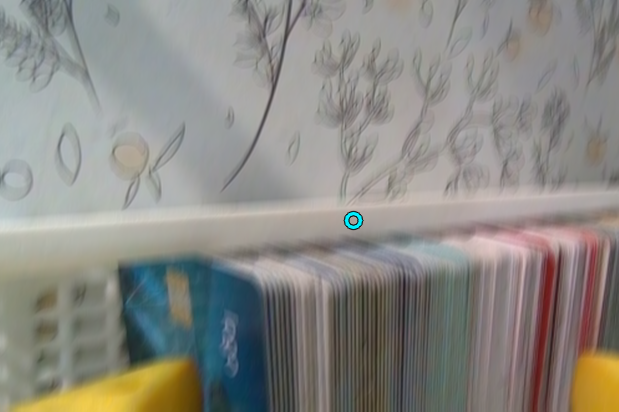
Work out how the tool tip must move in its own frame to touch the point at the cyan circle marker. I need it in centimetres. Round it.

left 1 centimeter, then up 2 centimeters, then forward 2 centimeters

